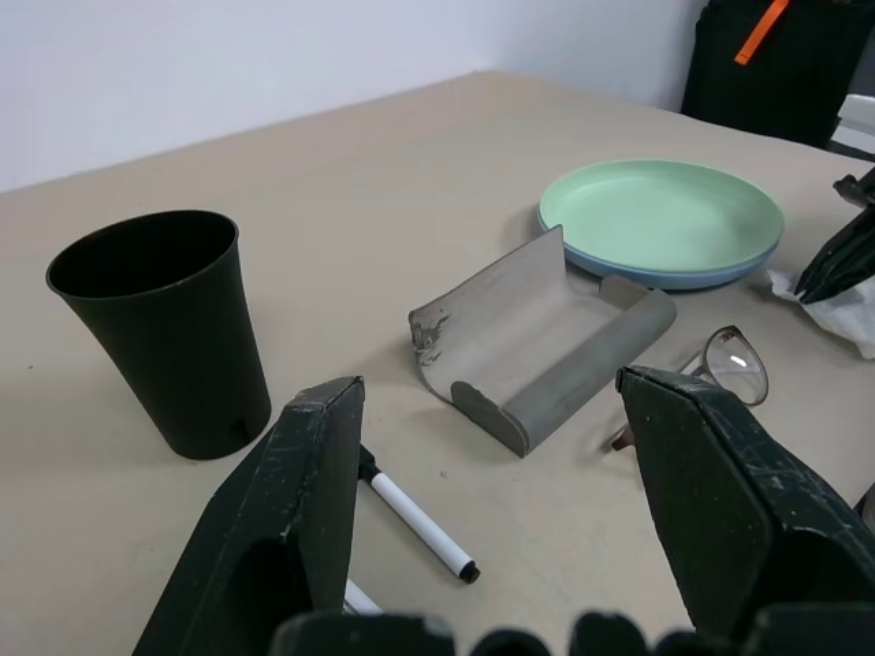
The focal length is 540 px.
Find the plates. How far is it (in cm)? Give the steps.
Position in the image: (663, 220)
Edges: (540, 196), (775, 248)
Size in the image = sqrt((775 - 540)**2 + (248 - 196)**2) = 241 px
Physical size ~ 18.4 cm
Depth = focal length * physical size / size in the image = 540 * 18.4 / 241 = 41.2 cm
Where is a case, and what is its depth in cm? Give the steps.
Position in the image: (540, 354)
Edges: (484, 270), (594, 394)
Size in the image = sqrt((594 - 484)**2 + (394 - 270)**2) = 166 px
Physical size ~ 10.4 cm
Depth = focal length * physical size / size in the image = 540 * 10.4 / 166 = 33.8 cm
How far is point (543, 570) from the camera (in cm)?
23.2
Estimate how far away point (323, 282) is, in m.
0.401
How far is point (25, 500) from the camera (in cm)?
26.1
